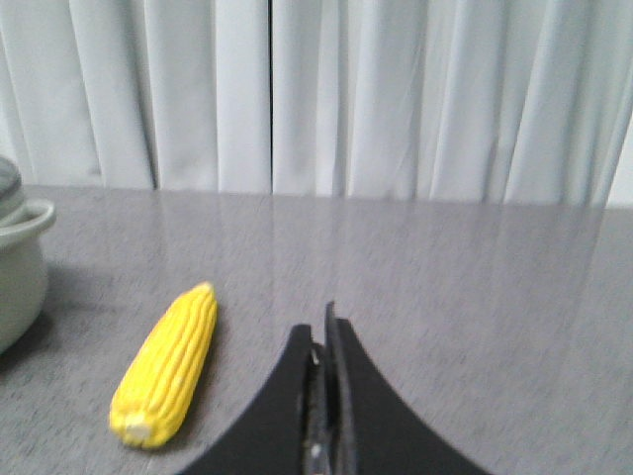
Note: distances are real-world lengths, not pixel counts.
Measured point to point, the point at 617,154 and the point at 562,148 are 3.5 in apart.
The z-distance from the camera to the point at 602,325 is 19.6 in.
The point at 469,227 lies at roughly 28.7 in from the camera.
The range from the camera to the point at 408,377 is 16.2 in.
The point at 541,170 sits 32.0 in from the camera.
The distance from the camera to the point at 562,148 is 31.4 in.
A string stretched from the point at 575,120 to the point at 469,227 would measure 10.1 in.
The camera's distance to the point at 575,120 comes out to 30.9 in.
